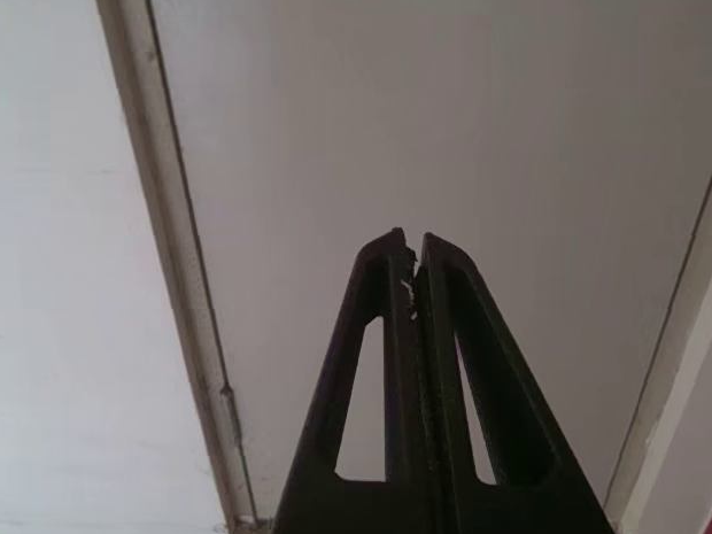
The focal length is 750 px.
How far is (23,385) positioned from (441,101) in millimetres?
576

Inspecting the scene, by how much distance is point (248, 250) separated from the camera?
0.767 metres

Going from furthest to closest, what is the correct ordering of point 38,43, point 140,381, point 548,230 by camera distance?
point 140,381 → point 548,230 → point 38,43

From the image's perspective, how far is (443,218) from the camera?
72.9cm

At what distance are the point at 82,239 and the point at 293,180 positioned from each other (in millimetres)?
214

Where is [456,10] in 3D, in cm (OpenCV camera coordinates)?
(8.0, -20.6, 61.0)

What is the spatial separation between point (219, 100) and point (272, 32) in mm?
80

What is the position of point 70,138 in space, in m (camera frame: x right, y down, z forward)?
(-0.252, -0.113, 0.657)

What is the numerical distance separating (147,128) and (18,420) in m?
0.445

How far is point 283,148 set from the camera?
693 mm

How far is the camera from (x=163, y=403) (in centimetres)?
87.2

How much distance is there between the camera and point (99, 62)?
61.3cm

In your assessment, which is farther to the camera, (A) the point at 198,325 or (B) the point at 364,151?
(A) the point at 198,325

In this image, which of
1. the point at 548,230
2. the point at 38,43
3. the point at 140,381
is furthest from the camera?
the point at 140,381

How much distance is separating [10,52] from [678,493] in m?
0.885

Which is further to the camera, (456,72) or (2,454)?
(2,454)

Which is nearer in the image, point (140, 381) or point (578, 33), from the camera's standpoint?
point (578, 33)

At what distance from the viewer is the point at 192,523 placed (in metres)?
1.028

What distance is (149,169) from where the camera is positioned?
27.51 inches

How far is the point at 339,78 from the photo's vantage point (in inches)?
25.58

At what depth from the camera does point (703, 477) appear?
35.68 inches

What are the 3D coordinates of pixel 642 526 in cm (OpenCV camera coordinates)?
(38.0, 34.5, 98.6)

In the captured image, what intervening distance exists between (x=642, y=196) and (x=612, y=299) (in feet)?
0.418
